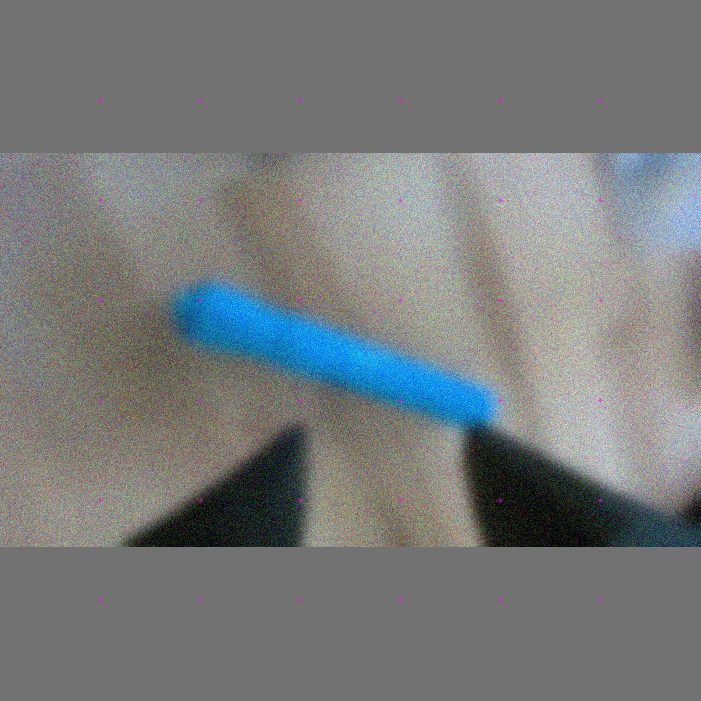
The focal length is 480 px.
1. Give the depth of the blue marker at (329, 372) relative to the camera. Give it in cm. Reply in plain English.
In this image, the depth of the blue marker at (329, 372) is roughly 14.9 centimeters.
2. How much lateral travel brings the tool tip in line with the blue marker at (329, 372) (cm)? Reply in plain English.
In the left-right direction, the blue marker at (329, 372) is displaced from the claw by 1.7 centimeters to the left.
